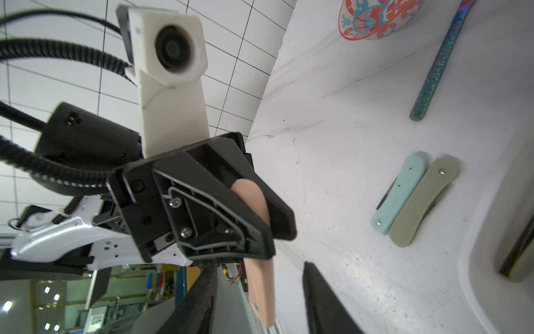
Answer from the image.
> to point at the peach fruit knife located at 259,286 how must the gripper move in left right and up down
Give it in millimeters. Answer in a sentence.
Lining up the fingers on the peach fruit knife located at 259,286 means moving them 1mm to the left and 16mm down.
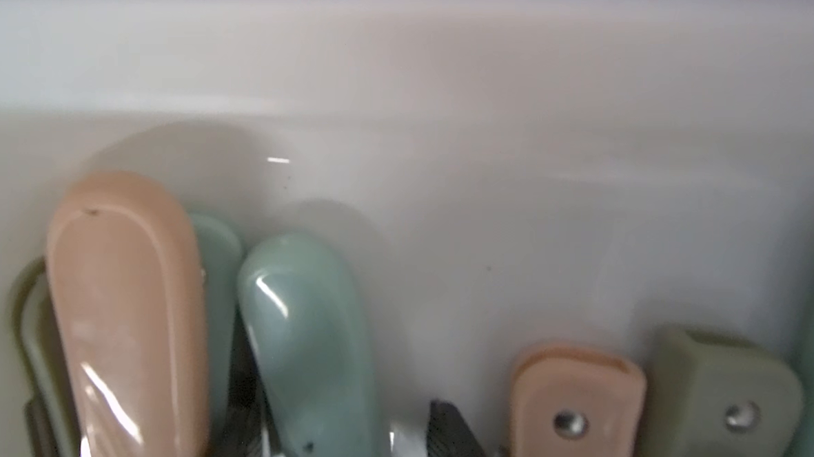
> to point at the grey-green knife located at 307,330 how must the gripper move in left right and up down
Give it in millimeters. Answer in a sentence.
Lining up the fingers on the grey-green knife located at 307,330 means moving them 7mm to the left and 25mm up.
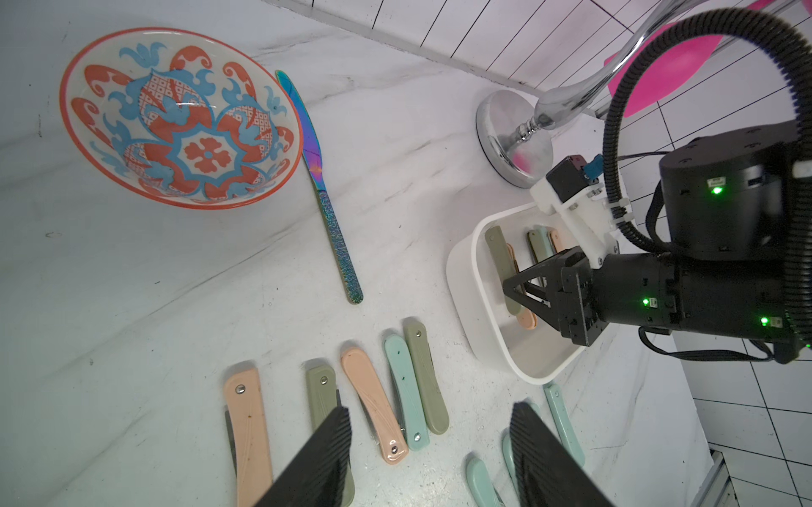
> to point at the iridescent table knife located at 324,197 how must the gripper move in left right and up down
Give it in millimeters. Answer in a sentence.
Lining up the fingers on the iridescent table knife located at 324,197 means moving them 90mm to the left and 12mm up.
